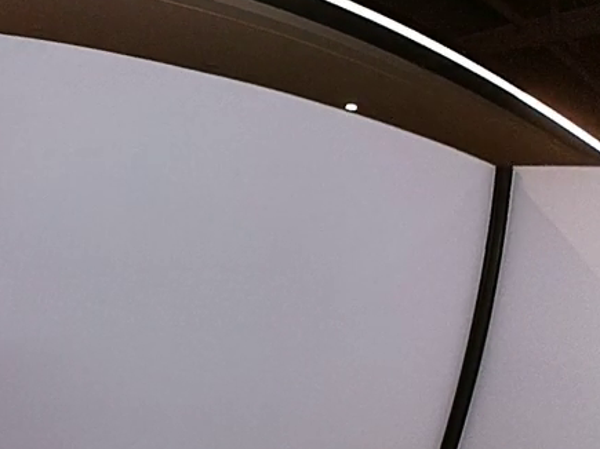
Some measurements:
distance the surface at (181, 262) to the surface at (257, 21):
254.0cm
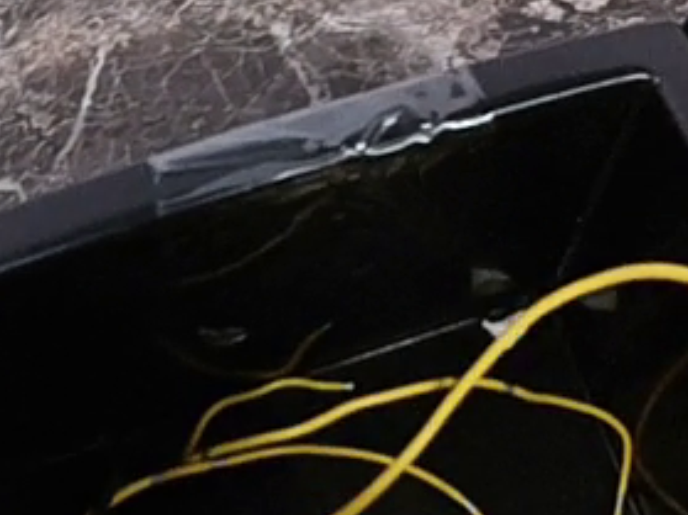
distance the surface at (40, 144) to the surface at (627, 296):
14.3cm
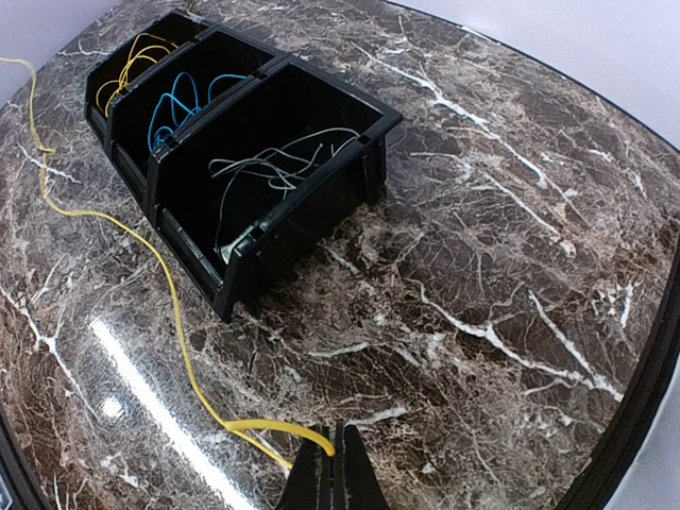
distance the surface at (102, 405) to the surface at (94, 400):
1.2cm
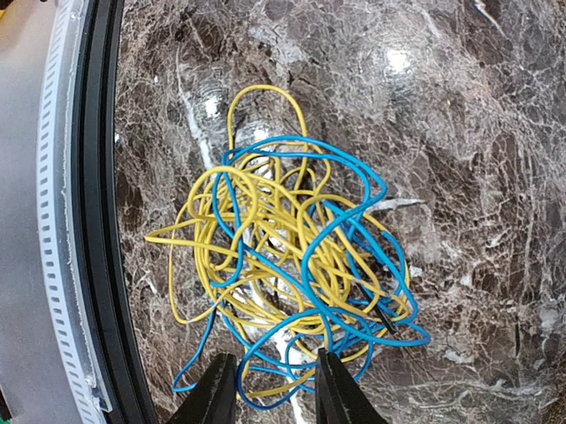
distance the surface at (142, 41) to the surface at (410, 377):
26.3cm
